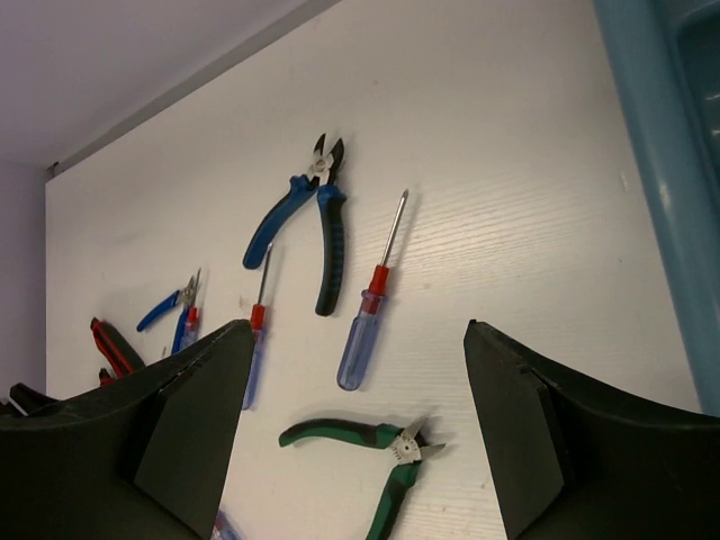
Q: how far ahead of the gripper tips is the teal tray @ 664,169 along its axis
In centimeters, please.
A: Around 6 centimeters.
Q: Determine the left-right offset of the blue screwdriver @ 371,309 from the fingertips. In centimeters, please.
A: Right 1 centimeter.
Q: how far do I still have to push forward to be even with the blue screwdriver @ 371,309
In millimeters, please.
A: Around 116 millimeters.
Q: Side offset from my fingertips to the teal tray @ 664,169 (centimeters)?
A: Right 12 centimeters.
